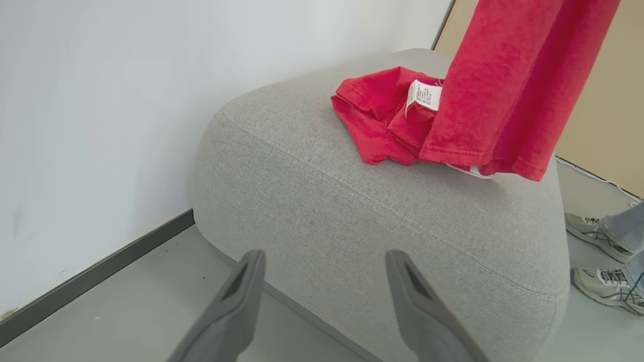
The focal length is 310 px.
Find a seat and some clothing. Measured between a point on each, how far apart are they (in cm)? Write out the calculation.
Seat: at (370, 219), depth: about 35.0 cm
Clothing: at (494, 93), depth: about 30.0 cm
Offset in the image plane: about 17.2 cm
Depth offset = 35.0 - 30.0 = 5.0 cm
Straight-line distance = sqrt(offset in the image plane^2 + depth offset^2) = sqrt(17.2^2 + 5.0^2) = 17.9 cm
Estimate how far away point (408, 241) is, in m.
0.34
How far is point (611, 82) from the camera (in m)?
1.31
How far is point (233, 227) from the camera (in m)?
0.45
